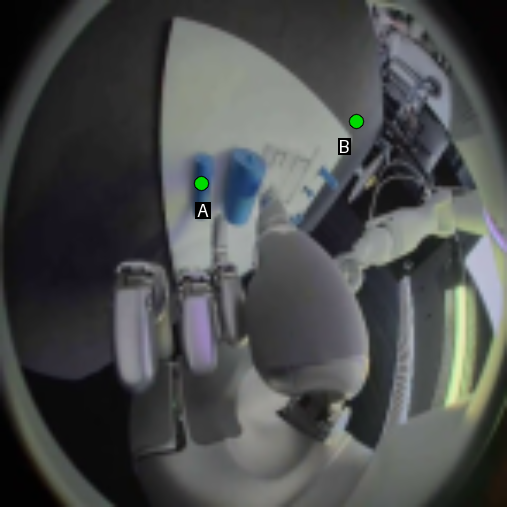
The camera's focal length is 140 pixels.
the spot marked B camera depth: 22.2 cm
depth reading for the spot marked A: 10.4 cm
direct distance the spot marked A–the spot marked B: 37.0 cm
